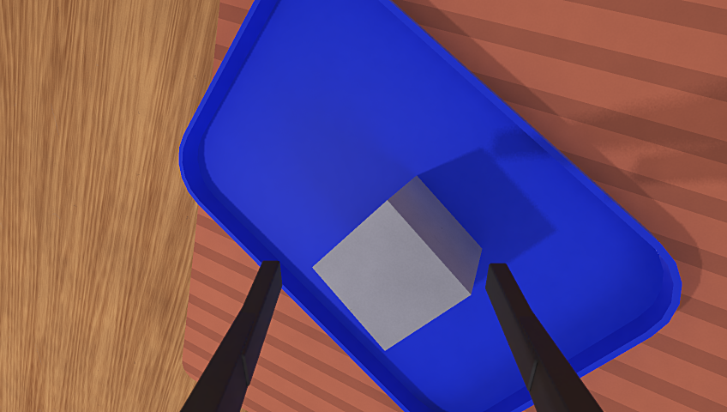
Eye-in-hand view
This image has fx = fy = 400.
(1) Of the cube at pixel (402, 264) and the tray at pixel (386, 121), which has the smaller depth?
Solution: the cube
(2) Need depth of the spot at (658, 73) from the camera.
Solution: 17.4 centimeters
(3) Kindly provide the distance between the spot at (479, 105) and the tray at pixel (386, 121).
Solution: 5.0 centimeters
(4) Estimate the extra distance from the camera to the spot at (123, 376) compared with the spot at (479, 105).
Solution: 18.5 centimeters
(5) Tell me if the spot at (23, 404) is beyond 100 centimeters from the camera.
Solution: no
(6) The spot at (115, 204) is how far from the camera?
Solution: 32.3 centimeters
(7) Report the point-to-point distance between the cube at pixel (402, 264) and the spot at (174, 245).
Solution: 21.2 centimeters
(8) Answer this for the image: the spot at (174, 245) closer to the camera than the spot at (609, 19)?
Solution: no
